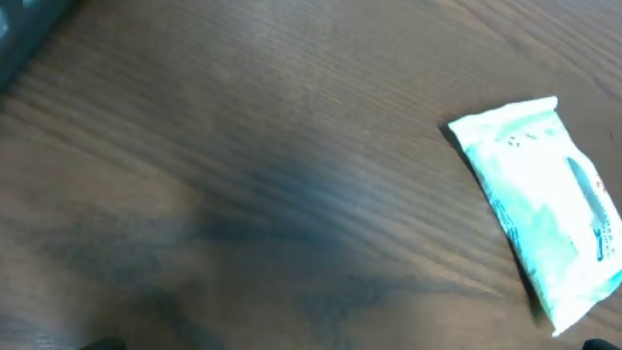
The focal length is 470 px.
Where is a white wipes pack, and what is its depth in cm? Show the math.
Position in the image: (549, 200)
Opposite edges: (502, 108), (599, 300)
Apparent span = √((599 - 502)² + (300 - 108)²) = 215 px
Actual span ≈ 11.9 cm
Distance = focal length · actual span / apparent span = 470 · 11.9 / 215 = 26.0 cm
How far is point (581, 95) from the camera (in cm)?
32.9
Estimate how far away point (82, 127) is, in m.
0.188
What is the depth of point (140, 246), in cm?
18.2
